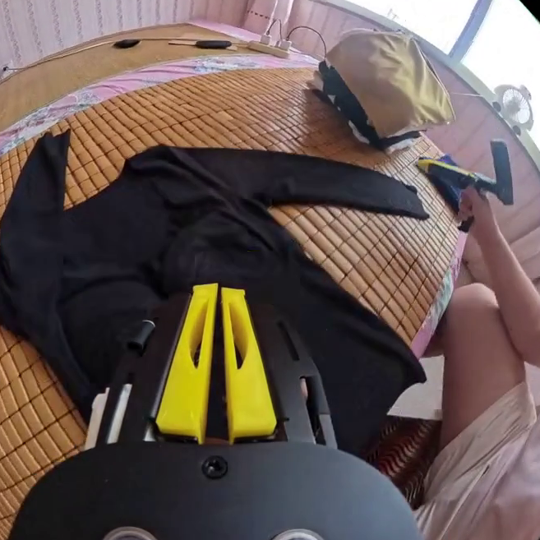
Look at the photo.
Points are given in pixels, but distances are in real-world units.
Input: Let me check the distance from the point at (390, 200) to the point at (43, 289). No need to be exact.
Output: About 0.80 m apart.
Input: The point at (43, 289) or the point at (370, 133), which one's closer?
Output: The point at (43, 289), I think.
Input: Tell me how far into the scene the point at (69, 264) sits, measured from the camera. No need to be exact.
Output: That's 0.28 m.
Input: Estimate the distance that separates the point at (69, 264) and the point at (132, 314). No need to be exact.
Output: Approximately 0.16 m.
Input: Distance of the point at (390, 200) from the lens? No need to be exact.
Output: The point at (390, 200) sits about 0.59 m away.
Input: What's the distance to the point at (80, 385) from the camera position? No need to be exact.
Output: 0.21 m.
